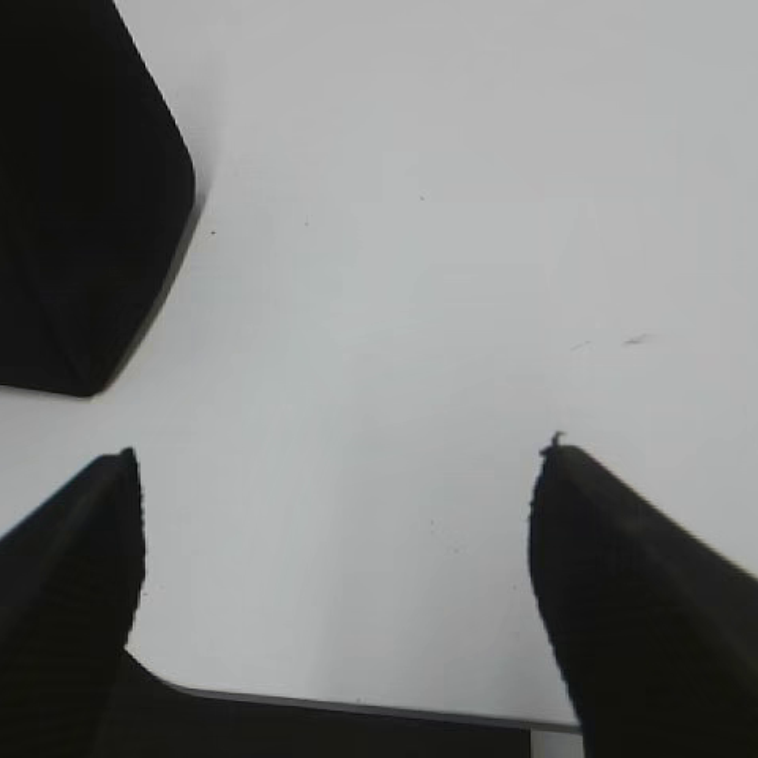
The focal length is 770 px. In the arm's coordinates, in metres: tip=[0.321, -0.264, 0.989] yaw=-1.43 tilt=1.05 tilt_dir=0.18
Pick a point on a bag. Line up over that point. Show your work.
Bag: at (10, 207)
Going straight down, the gripper lands at: (370, 743)
Offset right in the picture: about -0.137 m
Offset up in the picture: about 0.183 m
Picture right, in the arm's axes = (cos(yaw), sin(yaw)) = (cos(-1.43), sin(-1.43)) = (0.140, -0.990)
Picture up, in the arm's axes = (-sin(yaw), cos(yaw)) = (0.990, 0.140)
Move = offset right * picture right + offset up * picture up = -0.137 * (0.140, -0.990) + 0.183 * (0.990, 0.140) = (0.162, 0.161) m
New position = tip + move = (0.321, -0.264) + (0.162, 0.161) = (0.483, -0.103) m
Length of the move = sqrt(0.162^2 + 0.161^2) = 0.228 m
Lined up to begin with (within 0.02 m)? 0.228 >= 0.02, so no
